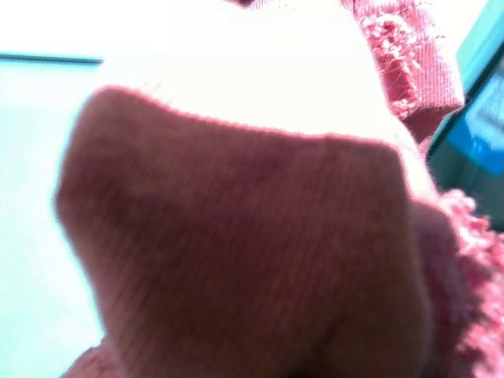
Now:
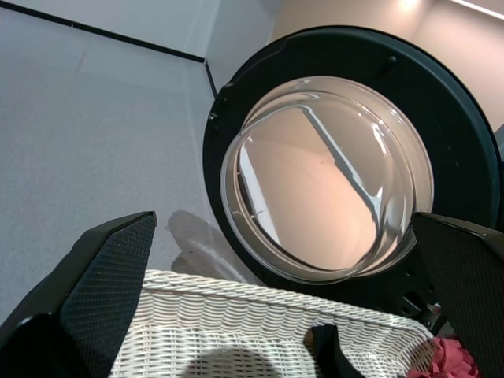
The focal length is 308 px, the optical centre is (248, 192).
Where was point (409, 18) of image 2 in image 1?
out of view
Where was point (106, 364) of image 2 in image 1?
on the gripper
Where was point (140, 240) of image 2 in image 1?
on the gripper
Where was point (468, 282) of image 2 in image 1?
on the gripper
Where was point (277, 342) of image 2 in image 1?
out of view
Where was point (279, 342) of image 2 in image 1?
out of view
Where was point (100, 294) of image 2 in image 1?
on the gripper
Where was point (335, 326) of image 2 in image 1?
out of view
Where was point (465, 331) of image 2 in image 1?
on the gripper
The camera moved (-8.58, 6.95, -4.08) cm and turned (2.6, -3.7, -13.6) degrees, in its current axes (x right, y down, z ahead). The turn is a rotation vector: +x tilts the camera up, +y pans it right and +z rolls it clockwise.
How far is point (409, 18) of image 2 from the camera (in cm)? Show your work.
Match in image 1: out of view, so can't triangulate
Depth ~ 84.0 cm
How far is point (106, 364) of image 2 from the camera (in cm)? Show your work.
Match in image 1: it moves with the camera, so can't triangulate
Depth ~ 7.7 cm
